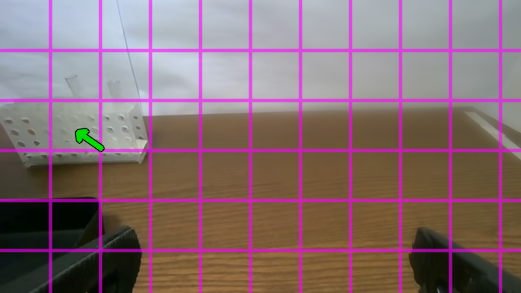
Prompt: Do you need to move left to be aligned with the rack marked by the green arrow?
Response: yep

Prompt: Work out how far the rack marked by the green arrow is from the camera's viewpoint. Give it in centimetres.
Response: approximately 42.3 cm

